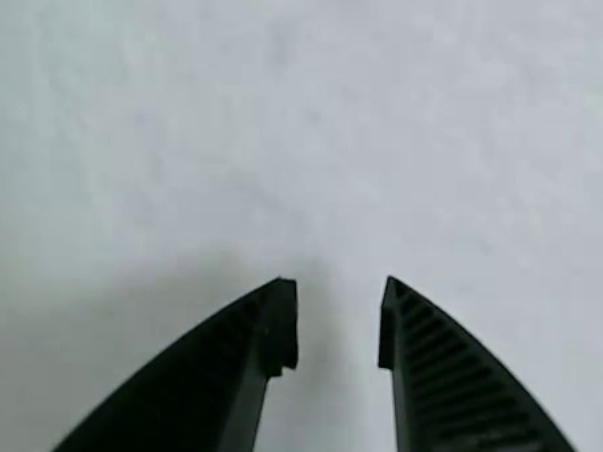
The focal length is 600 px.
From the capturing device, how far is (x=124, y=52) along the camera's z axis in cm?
15.4

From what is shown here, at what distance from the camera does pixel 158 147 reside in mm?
153

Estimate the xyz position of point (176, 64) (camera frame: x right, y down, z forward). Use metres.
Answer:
(-0.032, -0.041, 0.154)

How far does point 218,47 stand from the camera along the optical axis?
0.15 metres

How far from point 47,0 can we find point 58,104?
1.08 inches

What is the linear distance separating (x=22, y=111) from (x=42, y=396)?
0.230 feet

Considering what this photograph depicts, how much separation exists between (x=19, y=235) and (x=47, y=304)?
18mm

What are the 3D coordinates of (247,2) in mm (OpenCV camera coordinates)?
(-14, -58, 155)

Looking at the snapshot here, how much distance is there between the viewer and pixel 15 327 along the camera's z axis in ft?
0.49

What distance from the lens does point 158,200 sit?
15.2 centimetres

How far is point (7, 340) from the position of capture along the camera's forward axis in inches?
5.90

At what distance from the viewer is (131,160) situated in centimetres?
15.2

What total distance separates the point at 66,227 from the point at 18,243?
1.2cm

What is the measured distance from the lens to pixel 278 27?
6.07 inches

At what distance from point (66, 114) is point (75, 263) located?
37mm

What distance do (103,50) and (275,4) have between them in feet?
0.15

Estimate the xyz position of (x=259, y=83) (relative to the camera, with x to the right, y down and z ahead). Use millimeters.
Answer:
(-11, -36, 153)

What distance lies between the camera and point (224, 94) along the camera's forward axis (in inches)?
6.03
